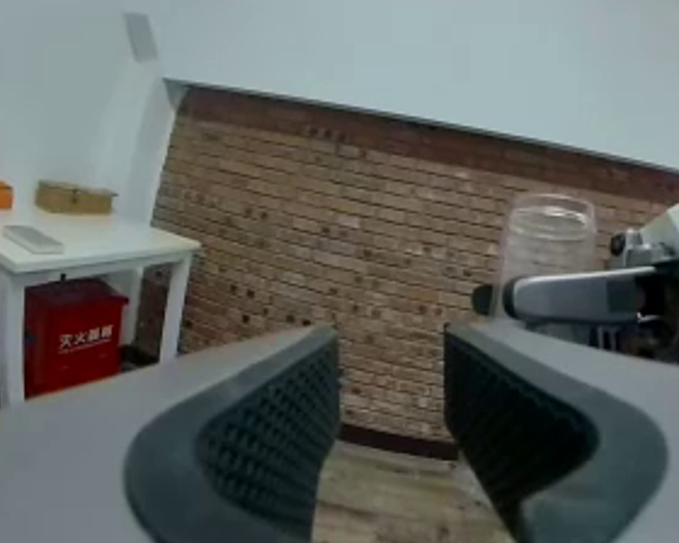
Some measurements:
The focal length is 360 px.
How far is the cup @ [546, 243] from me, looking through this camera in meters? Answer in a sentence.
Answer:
The cup @ [546, 243] sits 0.23 m from the camera.
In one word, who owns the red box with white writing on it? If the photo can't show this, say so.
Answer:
Unknown
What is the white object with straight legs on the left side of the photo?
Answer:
A table
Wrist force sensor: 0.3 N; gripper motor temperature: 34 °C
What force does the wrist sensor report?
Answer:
0.3 N
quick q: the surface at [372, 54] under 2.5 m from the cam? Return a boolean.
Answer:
true
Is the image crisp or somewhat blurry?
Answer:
Somewhat blurry
